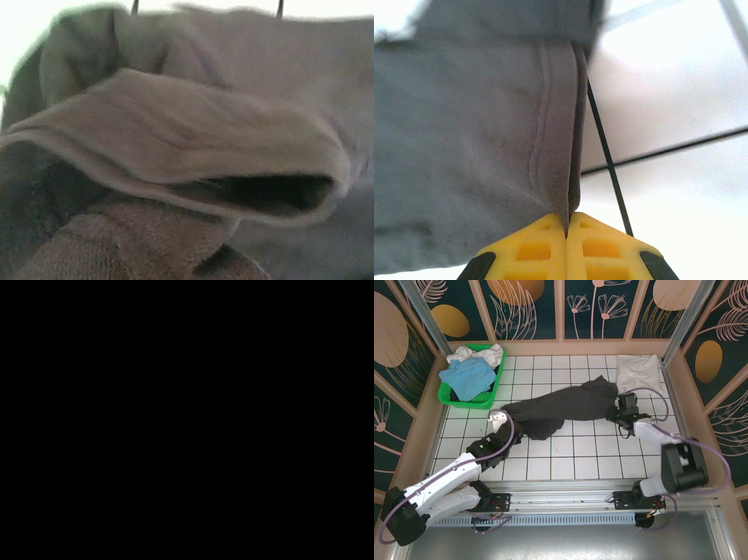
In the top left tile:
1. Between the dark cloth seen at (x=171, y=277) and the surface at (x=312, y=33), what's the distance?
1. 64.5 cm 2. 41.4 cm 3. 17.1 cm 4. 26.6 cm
4
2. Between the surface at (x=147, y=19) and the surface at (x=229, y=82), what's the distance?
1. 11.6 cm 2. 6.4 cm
2
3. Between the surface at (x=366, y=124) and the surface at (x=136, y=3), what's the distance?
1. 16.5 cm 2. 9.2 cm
1
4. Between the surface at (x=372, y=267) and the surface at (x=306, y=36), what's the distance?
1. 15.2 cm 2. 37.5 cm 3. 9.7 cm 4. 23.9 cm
1
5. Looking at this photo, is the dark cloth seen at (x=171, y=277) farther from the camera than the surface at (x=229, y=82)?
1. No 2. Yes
1
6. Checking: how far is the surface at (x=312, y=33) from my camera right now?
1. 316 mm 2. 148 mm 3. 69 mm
1
